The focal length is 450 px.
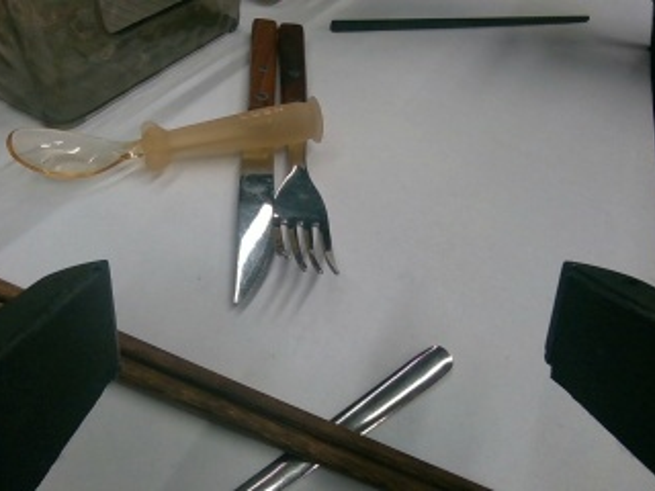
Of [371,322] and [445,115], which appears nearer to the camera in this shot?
[371,322]

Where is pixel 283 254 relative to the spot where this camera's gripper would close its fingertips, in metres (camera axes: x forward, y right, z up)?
(0.055, -0.017, 0.004)

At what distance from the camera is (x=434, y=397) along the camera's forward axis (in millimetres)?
146

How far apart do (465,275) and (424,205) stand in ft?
0.129

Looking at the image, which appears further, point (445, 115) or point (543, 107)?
point (543, 107)

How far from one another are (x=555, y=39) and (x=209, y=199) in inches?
12.56

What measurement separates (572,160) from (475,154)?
57mm

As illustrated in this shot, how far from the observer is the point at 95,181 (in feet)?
0.584

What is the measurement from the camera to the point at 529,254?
0.198 meters

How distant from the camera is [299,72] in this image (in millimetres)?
241

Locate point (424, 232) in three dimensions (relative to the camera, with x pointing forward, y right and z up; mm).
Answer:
(195, 41, 6)

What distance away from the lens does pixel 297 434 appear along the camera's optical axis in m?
0.126

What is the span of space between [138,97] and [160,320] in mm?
131

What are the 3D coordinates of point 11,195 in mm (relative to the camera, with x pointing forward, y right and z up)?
(165, -125, 20)

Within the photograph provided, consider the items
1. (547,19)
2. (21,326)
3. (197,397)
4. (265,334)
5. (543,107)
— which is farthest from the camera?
(547,19)

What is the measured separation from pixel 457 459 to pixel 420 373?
0.027 metres

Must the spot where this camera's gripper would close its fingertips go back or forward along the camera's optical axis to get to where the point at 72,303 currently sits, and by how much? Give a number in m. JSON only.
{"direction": "back", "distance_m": 0.047}

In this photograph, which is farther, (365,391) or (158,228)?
(158,228)

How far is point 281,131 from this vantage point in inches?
7.70

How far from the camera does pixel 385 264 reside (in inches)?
7.03

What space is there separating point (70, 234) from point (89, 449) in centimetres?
8.1

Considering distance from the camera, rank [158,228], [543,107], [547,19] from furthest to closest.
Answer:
[547,19]
[543,107]
[158,228]

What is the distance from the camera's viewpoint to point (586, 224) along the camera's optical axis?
21.9 cm

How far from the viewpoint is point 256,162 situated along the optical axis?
19.6 centimetres

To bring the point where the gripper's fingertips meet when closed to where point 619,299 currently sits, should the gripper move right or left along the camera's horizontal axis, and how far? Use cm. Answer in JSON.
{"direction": "right", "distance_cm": 4.5}

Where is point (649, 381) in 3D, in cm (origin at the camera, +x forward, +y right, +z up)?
(6.9, 4.7, -2.0)

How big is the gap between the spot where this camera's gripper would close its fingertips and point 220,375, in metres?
0.049
